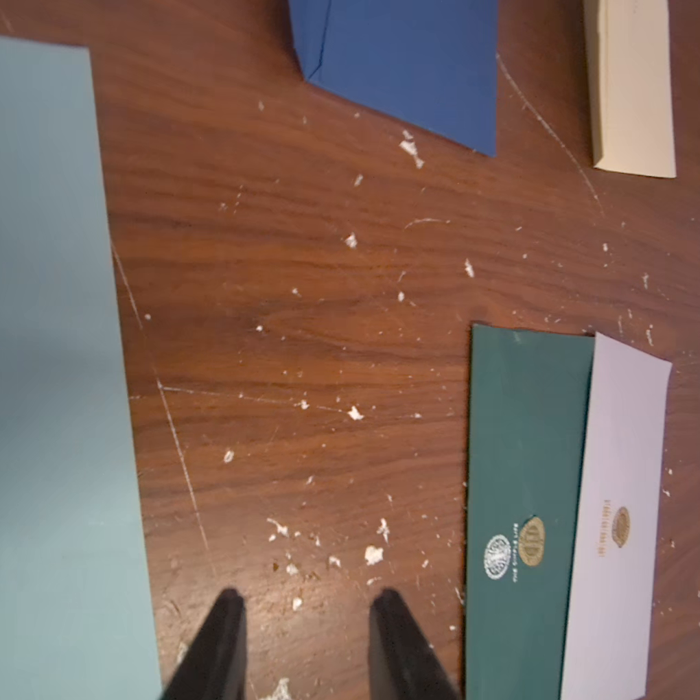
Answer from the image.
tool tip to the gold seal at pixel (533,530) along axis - 12 cm
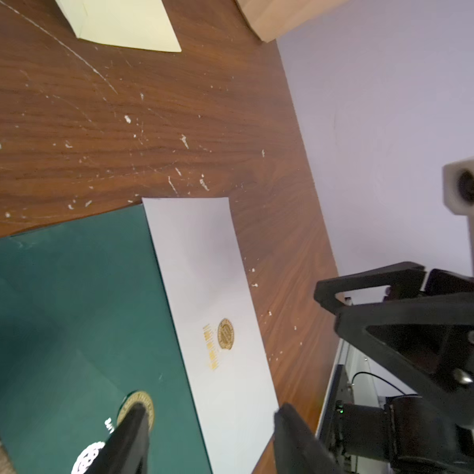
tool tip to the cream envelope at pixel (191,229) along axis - 14 cm
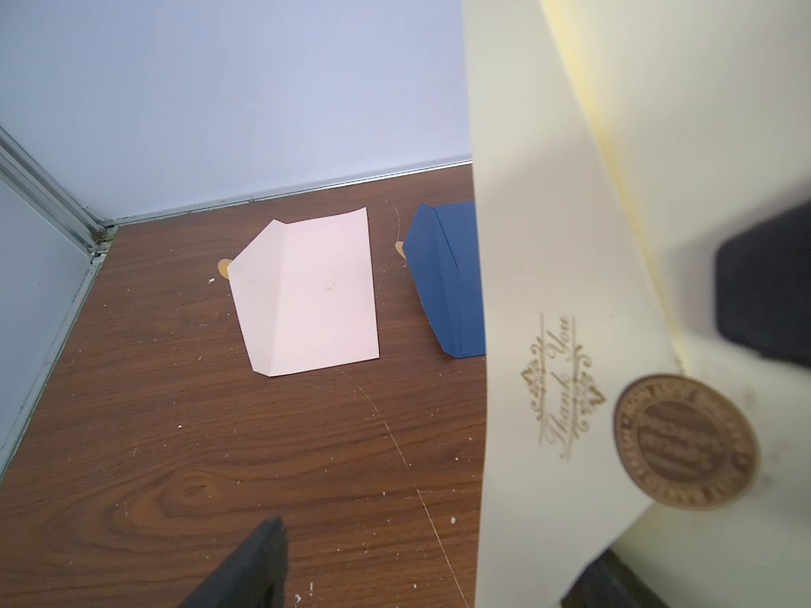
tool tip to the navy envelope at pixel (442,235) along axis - 35 cm
